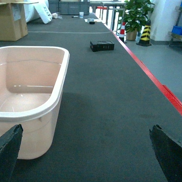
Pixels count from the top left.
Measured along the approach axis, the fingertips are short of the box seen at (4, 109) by 12 in.
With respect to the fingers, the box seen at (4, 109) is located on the left.
